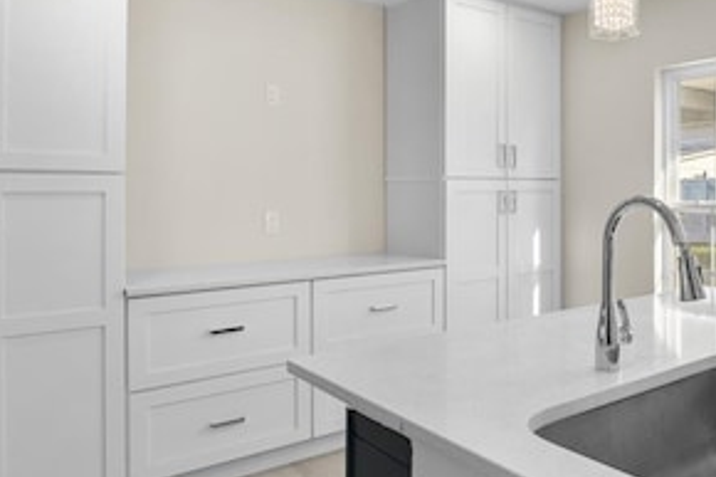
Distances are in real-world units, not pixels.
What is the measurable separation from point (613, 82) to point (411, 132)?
1265 millimetres

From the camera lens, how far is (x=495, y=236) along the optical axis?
4.13m

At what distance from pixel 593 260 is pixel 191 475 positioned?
2.43 m

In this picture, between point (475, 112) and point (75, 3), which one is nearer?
point (75, 3)

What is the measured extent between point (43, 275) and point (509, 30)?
268 cm

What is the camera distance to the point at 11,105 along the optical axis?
290cm

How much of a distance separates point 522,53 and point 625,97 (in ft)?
2.27

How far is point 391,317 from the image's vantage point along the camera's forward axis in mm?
3774

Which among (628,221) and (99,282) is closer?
(99,282)

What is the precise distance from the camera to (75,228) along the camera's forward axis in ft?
9.94

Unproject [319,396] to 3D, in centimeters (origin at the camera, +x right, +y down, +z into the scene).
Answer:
(-15, 76, 364)

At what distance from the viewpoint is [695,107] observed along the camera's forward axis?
3645 mm

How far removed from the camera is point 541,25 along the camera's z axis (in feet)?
13.9

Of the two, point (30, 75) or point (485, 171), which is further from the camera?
point (485, 171)

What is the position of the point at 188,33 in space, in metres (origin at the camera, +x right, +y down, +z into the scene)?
(-0.81, -1.05, 3.83)

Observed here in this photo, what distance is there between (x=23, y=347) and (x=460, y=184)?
83.8 inches

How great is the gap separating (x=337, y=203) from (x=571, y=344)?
276cm

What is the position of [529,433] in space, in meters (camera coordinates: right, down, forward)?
(0.28, 0.31, 1.13)

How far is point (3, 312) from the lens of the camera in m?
2.93

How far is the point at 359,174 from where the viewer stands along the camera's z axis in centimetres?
436

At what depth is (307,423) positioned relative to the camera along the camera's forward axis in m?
3.62
